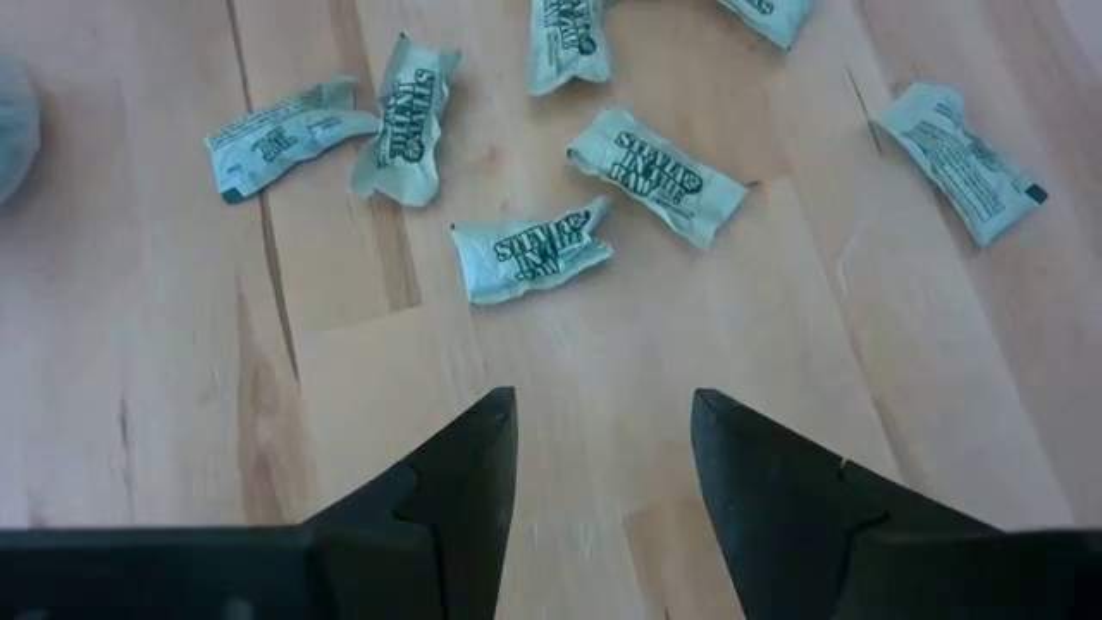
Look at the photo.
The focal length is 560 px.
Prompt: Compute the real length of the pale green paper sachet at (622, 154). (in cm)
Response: 5.4 cm.

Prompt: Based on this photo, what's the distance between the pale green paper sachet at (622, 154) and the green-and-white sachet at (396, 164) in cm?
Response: 7.4 cm.

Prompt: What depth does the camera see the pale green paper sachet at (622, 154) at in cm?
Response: 18.1 cm.

